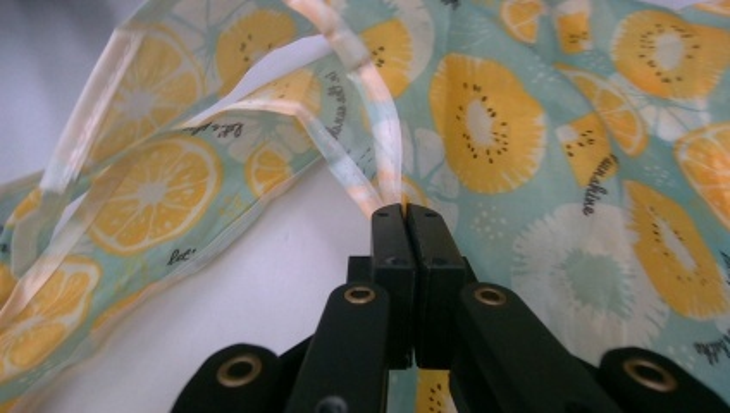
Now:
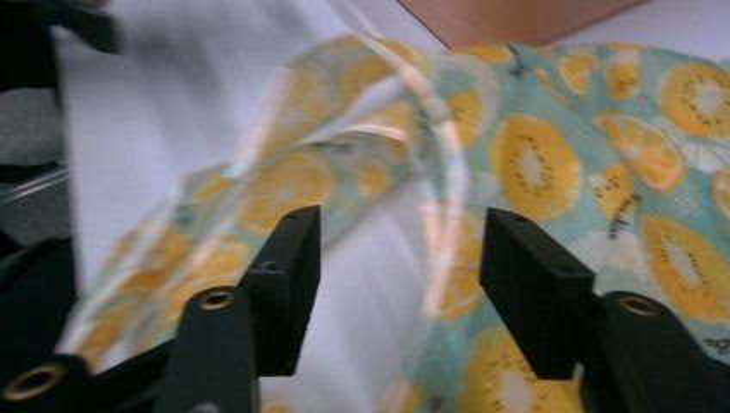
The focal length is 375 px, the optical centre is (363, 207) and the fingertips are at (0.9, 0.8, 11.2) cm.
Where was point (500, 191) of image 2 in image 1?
[444, 158]
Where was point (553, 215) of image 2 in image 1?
[512, 187]
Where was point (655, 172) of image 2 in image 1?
[619, 136]
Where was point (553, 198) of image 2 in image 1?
[511, 163]
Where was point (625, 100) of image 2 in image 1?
[579, 55]
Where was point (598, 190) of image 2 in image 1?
[569, 147]
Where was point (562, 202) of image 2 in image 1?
[522, 167]
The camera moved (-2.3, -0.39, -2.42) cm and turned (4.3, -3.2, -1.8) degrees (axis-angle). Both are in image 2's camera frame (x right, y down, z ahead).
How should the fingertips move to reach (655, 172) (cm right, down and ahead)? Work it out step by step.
Match in image 1: (619, 136)
Lens distortion: small
Corrected for the turn = (619, 136) rotated by (-4.3, 3.2, 1.8) degrees = (650, 171)
Parallax in x = 650 - 655 = -5 px, too small to triangulate
Depth by eye ≈ 17.0 cm
Right of the camera ≈ 13.4 cm
Down from the camera ≈ -1.6 cm
Offset = (right, down, depth) - fingertips = (13.4, -1.6, 17.0) - (0.9, 0.8, 11.2) = (12.5, -2.4, 5.8) cm
Between the fingers? no
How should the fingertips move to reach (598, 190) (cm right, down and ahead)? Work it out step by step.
Match in image 1: (569, 147)
Lens distortion: small
Corrected for the turn = (569, 147) rotated by (-4.3, 3.2, 1.8) degrees = (597, 181)
Parallax in y = 181 - 190 = -9 px, too small to triangulate
Depth by eye ≈ 16.7 cm
Right of the camera = (x - centre x) · depth / focal length = (598 - 363) · 16.7 / 375 = 10.5 cm
Down from the camera = (y - centre y) · depth / focal length = (190 - 207) · 16.7 / 375 = -0.8 cm
Offset = (right, down, depth) - fingertips = (10.5, -0.8, 16.7) - (0.9, 0.8, 11.2) = (9.6, -1.6, 5.5) cm
Between the fingers? no
